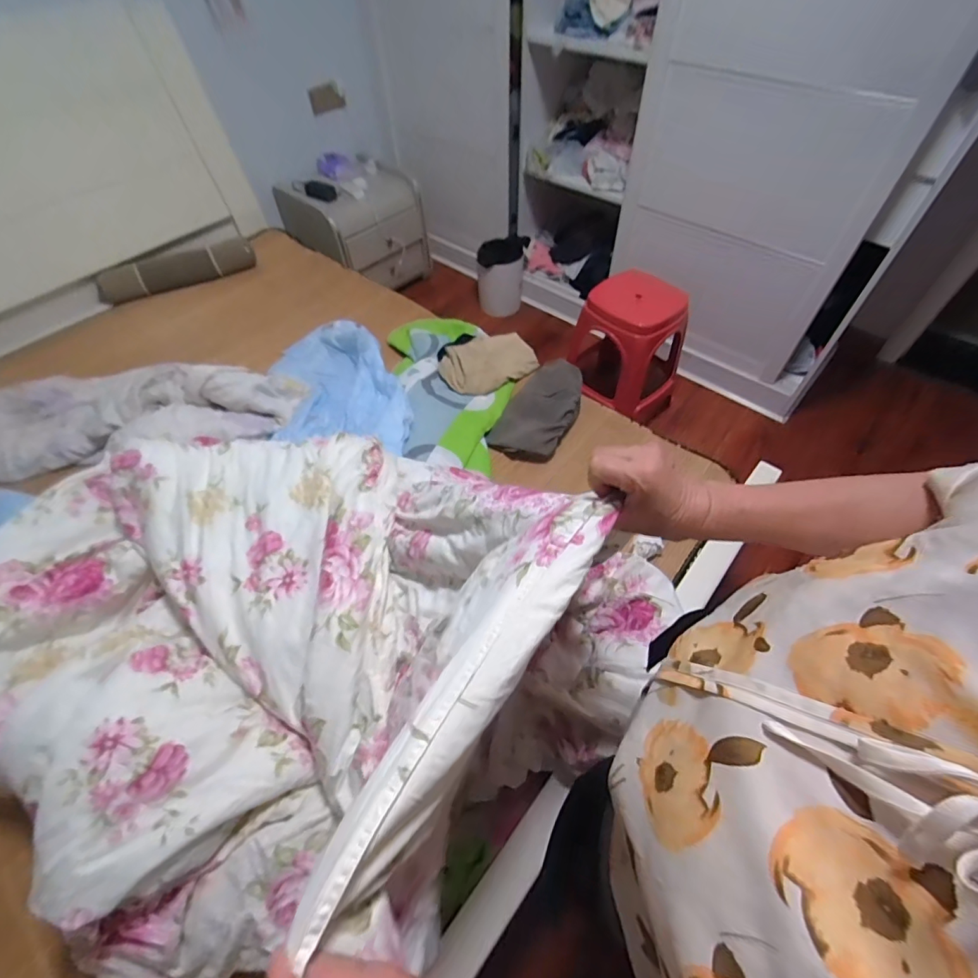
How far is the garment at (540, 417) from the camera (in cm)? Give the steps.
Opposite edges: (571, 363), (511, 457)
True size ≈ 28.1 cm
Apparent size = √((571 - 511)² + (457 - 363)²) = 112 px
Focal length ≈ 470 px
Depth = focal length × true size / apparent size = 470 × 28.1 / 112 = 117.9 cm
